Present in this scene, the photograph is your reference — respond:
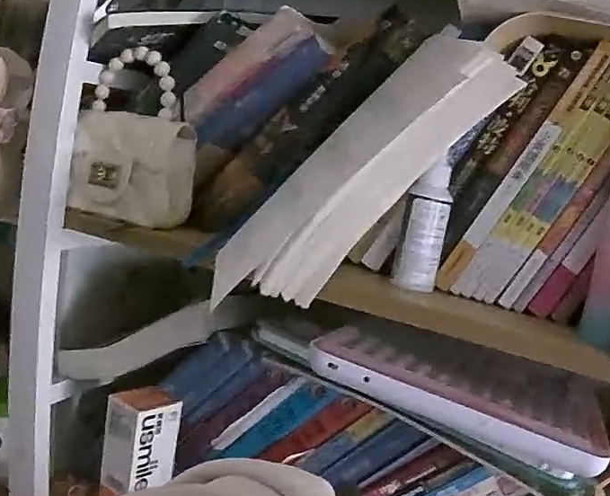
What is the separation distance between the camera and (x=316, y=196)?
0.439m

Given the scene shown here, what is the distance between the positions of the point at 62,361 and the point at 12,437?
0.301ft

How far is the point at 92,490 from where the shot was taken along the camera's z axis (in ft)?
2.025

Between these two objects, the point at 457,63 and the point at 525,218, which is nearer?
the point at 457,63

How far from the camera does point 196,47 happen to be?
539mm

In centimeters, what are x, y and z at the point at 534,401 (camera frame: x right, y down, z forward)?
(15.9, 10.3, 43.5)

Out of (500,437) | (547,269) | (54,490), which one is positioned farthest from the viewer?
(54,490)

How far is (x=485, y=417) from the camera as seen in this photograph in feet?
1.323

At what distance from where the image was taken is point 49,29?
0.530 m

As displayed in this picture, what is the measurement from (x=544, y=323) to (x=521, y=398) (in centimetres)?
5.4

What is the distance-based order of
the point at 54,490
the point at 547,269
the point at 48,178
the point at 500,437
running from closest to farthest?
the point at 500,437, the point at 547,269, the point at 48,178, the point at 54,490

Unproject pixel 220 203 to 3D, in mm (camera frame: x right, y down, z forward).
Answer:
(-71, -38, 564)

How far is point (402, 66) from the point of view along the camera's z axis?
1.508 feet

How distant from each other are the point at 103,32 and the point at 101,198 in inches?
5.45

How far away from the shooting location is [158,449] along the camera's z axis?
1.834ft

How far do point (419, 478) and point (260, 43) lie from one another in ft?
1.234

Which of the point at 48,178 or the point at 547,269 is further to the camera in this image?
the point at 48,178

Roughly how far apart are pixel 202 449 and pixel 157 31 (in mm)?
376

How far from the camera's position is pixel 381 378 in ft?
1.397

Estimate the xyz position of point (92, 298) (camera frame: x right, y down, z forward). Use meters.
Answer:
(-0.218, 0.049, 0.665)

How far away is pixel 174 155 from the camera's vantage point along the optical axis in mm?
535

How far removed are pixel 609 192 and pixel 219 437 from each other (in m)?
0.393

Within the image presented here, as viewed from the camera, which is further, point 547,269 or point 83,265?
point 83,265
